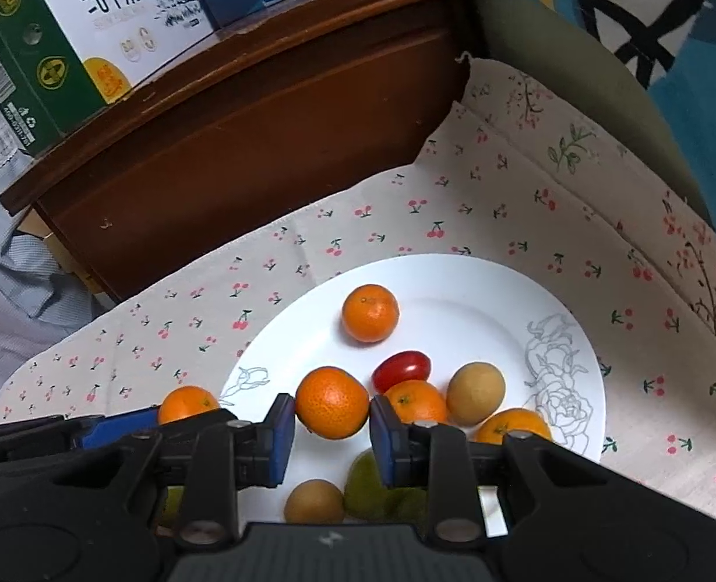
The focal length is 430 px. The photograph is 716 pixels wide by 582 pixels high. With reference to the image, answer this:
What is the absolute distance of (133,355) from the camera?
326 mm

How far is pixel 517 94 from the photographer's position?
252 mm

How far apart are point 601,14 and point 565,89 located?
7.1 cm

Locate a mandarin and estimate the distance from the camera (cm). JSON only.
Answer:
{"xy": [370, 312], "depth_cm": 23.5}

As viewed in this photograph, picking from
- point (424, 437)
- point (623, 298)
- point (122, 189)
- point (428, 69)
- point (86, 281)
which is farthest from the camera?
point (86, 281)

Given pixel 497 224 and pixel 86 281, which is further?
pixel 86 281

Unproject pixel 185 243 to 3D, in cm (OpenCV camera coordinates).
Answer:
(-17.4, -4.9, 41.5)

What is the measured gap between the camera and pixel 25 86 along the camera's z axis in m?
0.265

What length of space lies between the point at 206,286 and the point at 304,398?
23.9cm

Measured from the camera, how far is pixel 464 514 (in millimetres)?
62

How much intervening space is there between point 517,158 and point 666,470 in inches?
8.08

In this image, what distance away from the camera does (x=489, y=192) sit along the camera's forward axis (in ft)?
0.970

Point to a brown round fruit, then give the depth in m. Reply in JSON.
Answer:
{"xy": [475, 392], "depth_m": 0.181}

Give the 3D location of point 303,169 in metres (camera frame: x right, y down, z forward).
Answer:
(-0.048, -0.109, 0.377)

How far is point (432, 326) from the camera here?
24.1cm

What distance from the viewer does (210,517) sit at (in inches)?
2.32

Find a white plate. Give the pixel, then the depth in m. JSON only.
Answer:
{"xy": [482, 295], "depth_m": 0.238}

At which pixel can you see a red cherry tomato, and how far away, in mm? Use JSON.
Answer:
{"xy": [403, 369], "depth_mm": 208}

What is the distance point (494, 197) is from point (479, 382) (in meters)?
0.158

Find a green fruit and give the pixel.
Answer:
(370, 484)

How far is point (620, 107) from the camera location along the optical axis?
6.50 inches

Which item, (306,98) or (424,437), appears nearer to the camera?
(424,437)

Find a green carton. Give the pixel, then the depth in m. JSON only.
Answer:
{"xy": [62, 32], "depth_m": 0.242}
